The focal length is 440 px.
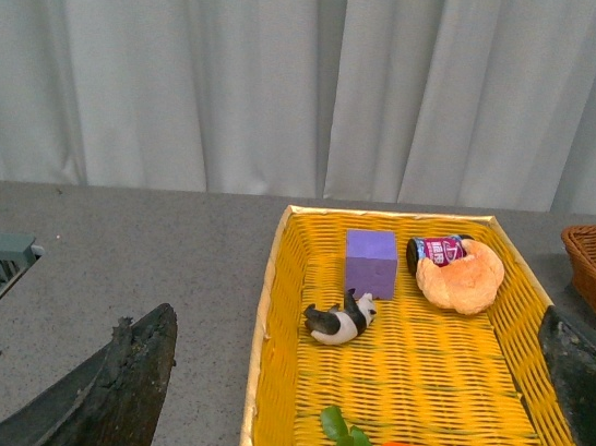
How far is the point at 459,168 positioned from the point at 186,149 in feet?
1.43

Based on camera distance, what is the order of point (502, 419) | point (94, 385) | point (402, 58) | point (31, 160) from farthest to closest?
point (31, 160)
point (402, 58)
point (502, 419)
point (94, 385)

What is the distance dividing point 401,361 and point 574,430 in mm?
362

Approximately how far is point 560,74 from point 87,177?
750mm

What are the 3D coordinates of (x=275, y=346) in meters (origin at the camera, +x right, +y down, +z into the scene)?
(-0.020, 0.110, 0.385)

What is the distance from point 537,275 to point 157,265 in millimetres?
501

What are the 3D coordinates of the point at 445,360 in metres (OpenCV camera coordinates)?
(0.150, 0.140, 0.431)

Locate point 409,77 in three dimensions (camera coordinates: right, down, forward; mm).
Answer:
(162, -209, 630)

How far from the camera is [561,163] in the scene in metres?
0.69

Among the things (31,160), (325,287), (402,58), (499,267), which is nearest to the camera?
(499,267)

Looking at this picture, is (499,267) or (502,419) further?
(499,267)

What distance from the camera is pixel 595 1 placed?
1.830 ft

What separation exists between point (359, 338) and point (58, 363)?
30.1 centimetres

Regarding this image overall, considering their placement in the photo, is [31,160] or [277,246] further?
[31,160]

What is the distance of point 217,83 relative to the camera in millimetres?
666

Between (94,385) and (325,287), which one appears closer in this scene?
(94,385)

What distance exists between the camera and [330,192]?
0.72m

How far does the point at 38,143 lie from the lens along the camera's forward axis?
2.339 ft

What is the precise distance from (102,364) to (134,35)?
2.082 feet

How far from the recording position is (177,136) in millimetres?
688

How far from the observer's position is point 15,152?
0.72 m

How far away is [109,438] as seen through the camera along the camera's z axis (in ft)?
0.24

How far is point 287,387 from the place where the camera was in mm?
376
